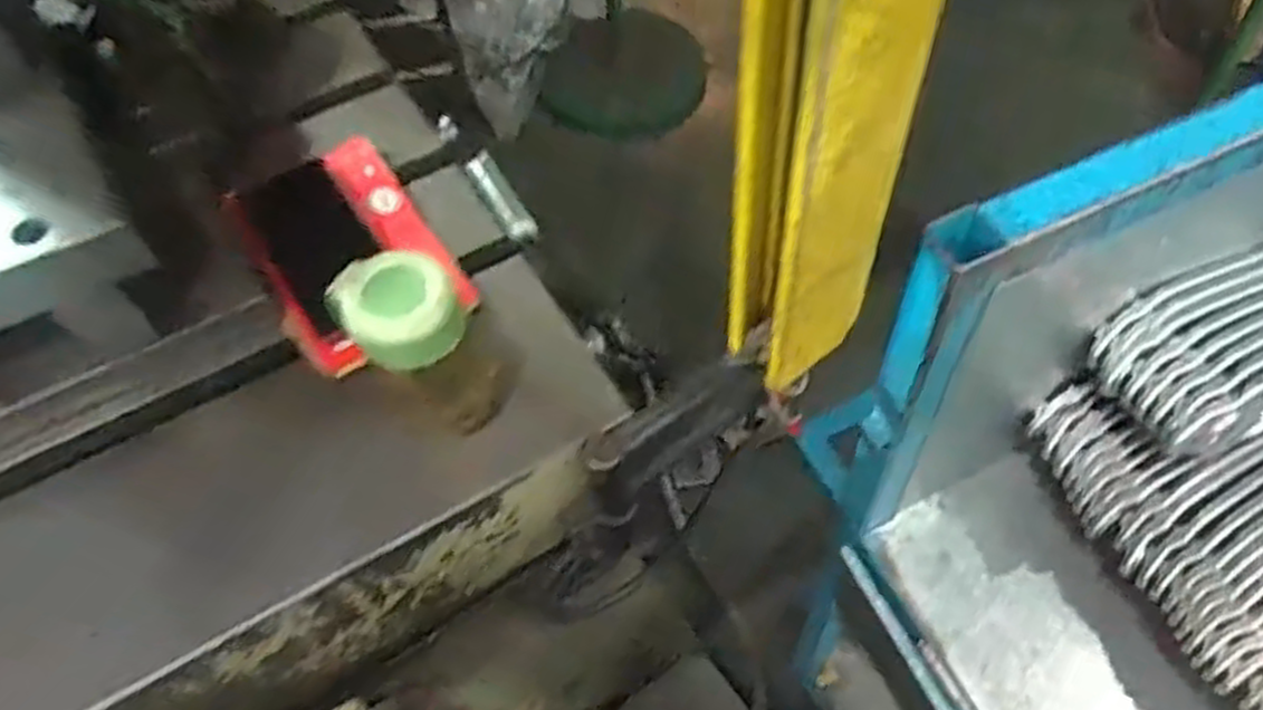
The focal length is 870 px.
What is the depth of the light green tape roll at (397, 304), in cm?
51.7
